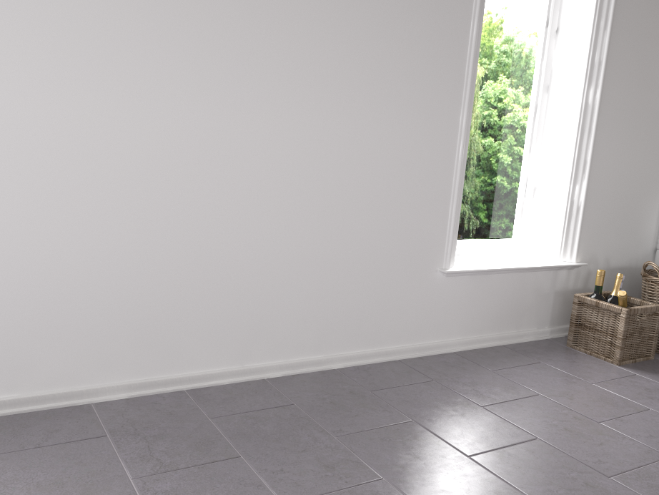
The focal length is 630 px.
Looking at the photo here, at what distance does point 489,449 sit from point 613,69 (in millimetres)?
2024

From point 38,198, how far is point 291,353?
1043mm

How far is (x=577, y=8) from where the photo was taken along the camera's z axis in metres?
3.01

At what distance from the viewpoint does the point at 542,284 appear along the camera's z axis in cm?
305

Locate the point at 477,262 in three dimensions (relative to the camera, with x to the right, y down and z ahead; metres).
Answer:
(0.68, 0.07, 2.91)

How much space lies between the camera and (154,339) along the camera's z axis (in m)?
2.09

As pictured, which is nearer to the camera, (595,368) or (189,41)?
(189,41)

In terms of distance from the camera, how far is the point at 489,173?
122 inches

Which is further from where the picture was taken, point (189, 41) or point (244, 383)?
point (244, 383)

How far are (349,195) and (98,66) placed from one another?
3.21 feet

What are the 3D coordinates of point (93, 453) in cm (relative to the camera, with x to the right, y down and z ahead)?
(-63, 55, 170)

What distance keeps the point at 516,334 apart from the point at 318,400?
4.12 feet

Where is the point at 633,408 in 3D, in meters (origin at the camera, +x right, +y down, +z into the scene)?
(1.12, 0.59, 2.34)

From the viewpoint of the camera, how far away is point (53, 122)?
180 cm

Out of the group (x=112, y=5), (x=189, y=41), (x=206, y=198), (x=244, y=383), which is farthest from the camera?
(x=244, y=383)

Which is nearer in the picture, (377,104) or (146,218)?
(146,218)

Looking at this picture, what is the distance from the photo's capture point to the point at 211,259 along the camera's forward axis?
2139 millimetres

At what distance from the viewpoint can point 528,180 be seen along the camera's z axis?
3218 millimetres

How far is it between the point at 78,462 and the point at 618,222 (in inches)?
109

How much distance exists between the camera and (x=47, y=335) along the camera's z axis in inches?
75.1

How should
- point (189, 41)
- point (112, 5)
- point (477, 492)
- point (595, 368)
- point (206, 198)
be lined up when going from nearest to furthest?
point (477, 492)
point (112, 5)
point (189, 41)
point (206, 198)
point (595, 368)

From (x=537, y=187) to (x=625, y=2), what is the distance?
3.07 ft

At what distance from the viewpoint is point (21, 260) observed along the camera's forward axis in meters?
1.83
